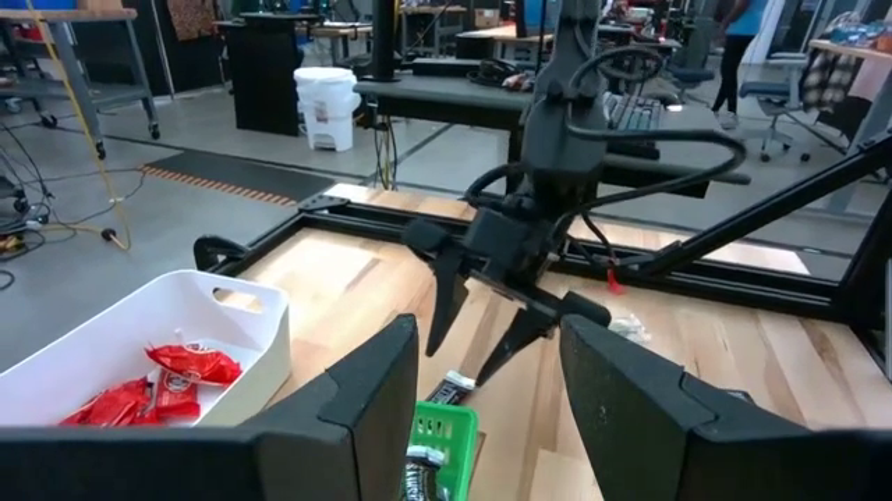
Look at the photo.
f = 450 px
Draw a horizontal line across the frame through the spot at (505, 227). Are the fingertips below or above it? below
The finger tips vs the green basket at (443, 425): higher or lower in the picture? higher
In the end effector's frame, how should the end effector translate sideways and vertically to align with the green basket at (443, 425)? left 0.015 m, then down 0.175 m
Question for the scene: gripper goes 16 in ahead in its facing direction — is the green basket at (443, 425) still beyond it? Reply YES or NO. NO
